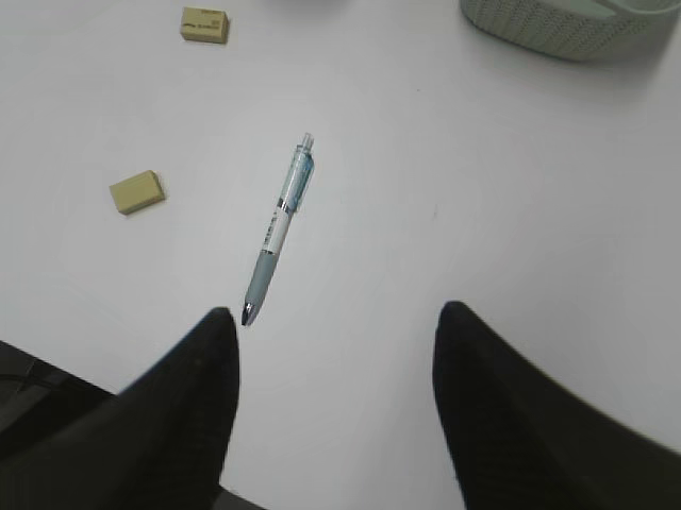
Question: In the camera view, which side of the eraser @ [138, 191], right or left, faces toward the gripper?
Answer: right

Question: Is a rightward sweep from the image centre the one that risks meeting the eraser?
Answer: no

